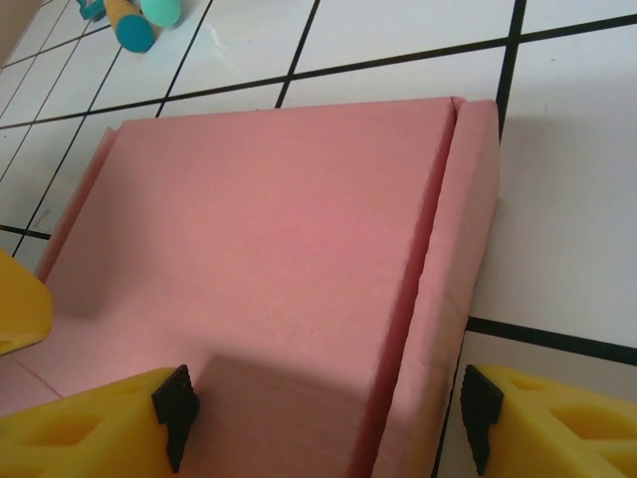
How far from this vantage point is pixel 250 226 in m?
0.106

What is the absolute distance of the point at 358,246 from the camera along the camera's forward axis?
8.7cm

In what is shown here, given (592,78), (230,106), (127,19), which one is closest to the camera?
(592,78)

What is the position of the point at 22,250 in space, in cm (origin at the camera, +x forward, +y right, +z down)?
(26.7, -20.3, 0.5)

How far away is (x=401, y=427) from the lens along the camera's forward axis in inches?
2.77

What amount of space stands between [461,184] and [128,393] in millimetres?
79

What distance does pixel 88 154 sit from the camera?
272 millimetres

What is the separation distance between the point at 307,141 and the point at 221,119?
0.131 feet

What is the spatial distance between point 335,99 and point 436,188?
100 mm

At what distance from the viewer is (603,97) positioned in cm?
11.3

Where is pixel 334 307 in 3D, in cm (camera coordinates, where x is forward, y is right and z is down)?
(8.5, 0.4, 1.4)

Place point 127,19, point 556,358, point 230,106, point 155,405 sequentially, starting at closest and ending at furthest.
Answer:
point 155,405 → point 556,358 → point 230,106 → point 127,19

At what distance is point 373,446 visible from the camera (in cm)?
7.4

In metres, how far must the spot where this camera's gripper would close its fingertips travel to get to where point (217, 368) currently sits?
0.027

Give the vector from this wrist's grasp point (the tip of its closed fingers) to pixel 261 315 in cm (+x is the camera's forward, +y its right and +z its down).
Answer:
(0.0, -1.6, -1.7)

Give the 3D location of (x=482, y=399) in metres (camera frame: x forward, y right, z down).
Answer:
(0.083, 0.035, 0.033)

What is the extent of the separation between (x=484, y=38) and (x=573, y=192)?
71mm

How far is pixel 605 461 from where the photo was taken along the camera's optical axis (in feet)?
0.176

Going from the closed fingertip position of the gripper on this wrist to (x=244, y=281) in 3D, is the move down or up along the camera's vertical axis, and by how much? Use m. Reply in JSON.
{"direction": "up", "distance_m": 0.025}

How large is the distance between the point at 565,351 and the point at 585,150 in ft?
0.186

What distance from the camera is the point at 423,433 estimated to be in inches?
3.05

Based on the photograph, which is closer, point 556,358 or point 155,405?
point 155,405

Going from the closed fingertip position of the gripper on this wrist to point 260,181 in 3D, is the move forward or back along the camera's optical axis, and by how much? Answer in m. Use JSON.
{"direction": "forward", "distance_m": 0.017}

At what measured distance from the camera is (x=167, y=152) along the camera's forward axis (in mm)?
140

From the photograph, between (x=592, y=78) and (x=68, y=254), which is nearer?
(x=592, y=78)

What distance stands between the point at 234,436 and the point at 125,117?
24.8 centimetres

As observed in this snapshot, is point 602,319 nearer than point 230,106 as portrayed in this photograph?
Yes
